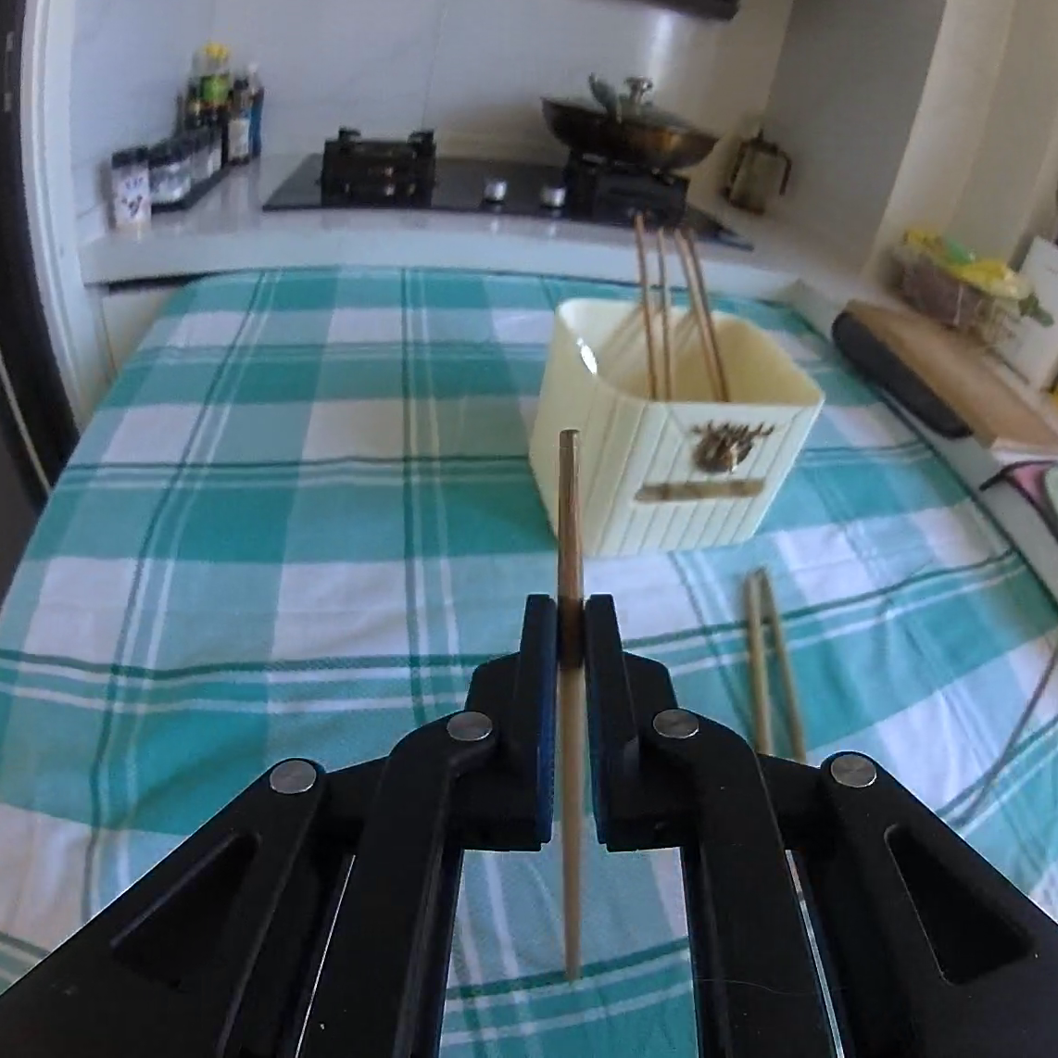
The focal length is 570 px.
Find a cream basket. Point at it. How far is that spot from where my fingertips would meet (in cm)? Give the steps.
Where the fingertips would meet: at (562, 616), depth ≈ 13.1 cm
Cream basket: at (679, 474), depth ≈ 33.3 cm
Ahead = object depth - fingertip depth = 33.3 - 13.1 = 20.2 cm
Right of the fingertips ≈ 6.9 cm
Down from the fingertips ≈ -3.0 cm
Distance = √(ahead² + right² + down²) = √(20.2² + 6.9² + (-3.0)²) = 21.6 cm
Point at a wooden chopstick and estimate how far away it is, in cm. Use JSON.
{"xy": [648, 340], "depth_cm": 39.5}
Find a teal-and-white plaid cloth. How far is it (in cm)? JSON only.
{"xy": [293, 528], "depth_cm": 33.5}
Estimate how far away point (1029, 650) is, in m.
0.356
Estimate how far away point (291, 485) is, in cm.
36.2
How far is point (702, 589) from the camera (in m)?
0.363
